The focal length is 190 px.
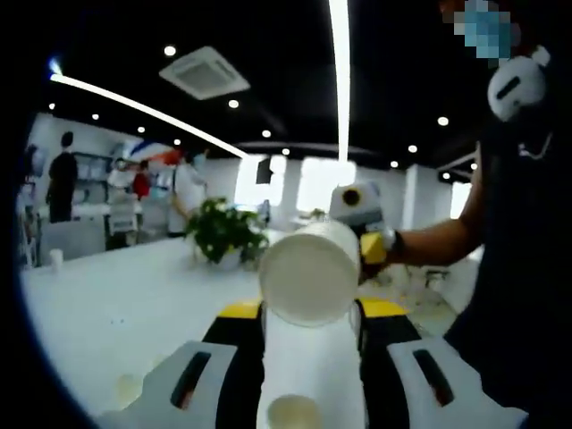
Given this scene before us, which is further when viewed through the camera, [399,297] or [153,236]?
[399,297]

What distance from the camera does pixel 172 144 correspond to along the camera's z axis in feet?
13.797

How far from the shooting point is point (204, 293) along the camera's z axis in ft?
1.814

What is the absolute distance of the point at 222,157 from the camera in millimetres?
5474

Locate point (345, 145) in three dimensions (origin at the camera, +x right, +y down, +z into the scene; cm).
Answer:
(86.6, -158.5, 378.7)

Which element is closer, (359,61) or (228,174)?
(359,61)

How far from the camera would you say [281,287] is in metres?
0.095

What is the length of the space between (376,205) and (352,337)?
39.1 cm

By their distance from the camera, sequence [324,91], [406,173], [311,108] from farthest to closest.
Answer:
[406,173] > [311,108] > [324,91]

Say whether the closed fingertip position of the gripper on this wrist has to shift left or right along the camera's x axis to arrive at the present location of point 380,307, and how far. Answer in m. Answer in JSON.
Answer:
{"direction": "right", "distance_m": 0.042}

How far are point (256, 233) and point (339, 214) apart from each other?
619 mm

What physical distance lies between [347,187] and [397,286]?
2689mm

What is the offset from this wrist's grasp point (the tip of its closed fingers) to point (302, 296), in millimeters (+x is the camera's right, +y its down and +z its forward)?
(1, -11, -31)

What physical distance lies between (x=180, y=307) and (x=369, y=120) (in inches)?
143.34

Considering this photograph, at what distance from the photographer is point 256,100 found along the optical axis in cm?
278.7

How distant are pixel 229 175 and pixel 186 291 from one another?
5507mm

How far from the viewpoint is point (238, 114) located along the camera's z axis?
3421 mm

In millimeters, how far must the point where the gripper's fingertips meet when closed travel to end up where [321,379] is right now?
320

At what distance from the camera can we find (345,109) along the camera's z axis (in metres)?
2.287

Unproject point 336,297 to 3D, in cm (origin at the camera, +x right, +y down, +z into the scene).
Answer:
(1.6, 4.0, 9.1)

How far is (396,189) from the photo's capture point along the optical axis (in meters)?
4.821

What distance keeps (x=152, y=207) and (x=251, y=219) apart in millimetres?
2536

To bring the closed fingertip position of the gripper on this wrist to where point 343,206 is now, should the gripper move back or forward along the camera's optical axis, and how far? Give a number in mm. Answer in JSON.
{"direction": "forward", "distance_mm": 134}

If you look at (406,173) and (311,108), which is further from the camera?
(406,173)

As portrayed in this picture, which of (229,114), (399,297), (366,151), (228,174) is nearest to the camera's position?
(399,297)

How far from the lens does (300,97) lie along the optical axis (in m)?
2.655

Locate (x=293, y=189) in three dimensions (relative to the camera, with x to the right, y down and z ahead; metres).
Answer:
(-0.320, -0.882, 5.445)
